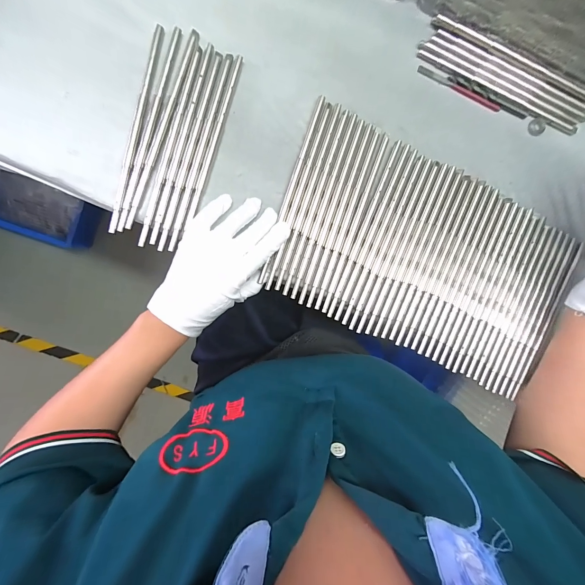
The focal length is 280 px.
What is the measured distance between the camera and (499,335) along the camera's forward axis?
13.13 inches

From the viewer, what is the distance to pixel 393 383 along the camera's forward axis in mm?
250

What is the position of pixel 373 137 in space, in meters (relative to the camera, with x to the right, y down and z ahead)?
(0.091, -0.173, 0.318)

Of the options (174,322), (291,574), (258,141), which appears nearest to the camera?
(291,574)

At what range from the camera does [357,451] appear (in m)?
0.194

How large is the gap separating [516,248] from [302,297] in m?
0.264

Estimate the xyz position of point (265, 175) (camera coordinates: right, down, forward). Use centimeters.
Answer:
(-2.9, -12.9, 31.7)

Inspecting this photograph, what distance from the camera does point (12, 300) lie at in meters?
1.051

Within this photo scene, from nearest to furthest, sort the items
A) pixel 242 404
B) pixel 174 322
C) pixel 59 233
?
pixel 242 404
pixel 174 322
pixel 59 233

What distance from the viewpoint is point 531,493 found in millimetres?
183

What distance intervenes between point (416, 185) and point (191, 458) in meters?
0.345

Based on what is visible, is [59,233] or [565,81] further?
[59,233]

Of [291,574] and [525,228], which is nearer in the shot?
[291,574]

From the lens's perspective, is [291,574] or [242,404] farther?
[242,404]

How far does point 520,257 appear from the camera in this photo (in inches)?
13.04

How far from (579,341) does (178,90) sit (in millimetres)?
489

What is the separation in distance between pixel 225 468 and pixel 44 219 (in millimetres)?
1045

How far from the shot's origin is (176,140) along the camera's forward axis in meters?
0.299

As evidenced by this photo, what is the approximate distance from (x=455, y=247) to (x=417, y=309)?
86mm

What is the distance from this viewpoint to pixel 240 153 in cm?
31.2

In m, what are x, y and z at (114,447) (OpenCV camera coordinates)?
(-0.187, 0.163, 0.299)

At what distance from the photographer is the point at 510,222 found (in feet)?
1.085

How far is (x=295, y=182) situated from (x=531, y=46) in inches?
11.99
